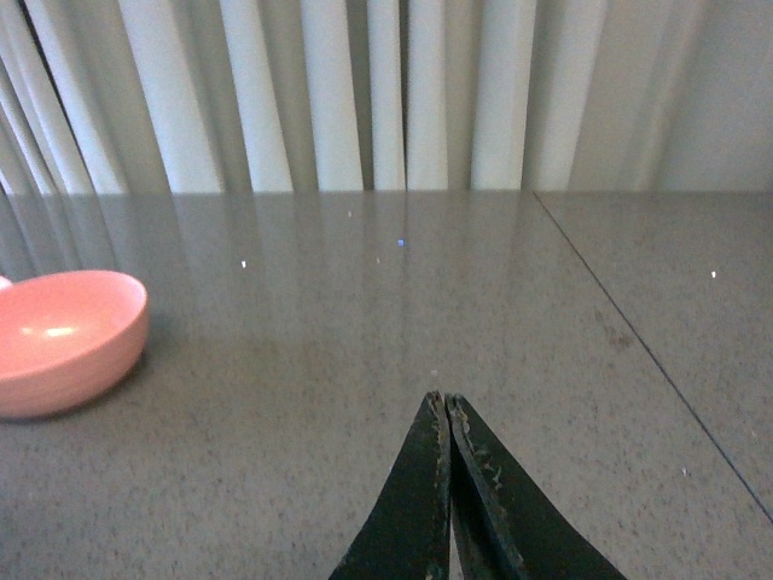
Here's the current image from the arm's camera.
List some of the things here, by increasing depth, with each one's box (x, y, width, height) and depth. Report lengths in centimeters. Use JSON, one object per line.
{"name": "pink bowl", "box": [0, 271, 149, 147], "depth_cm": 37.8}
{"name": "white curtain", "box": [0, 0, 773, 195], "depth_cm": 66.3}

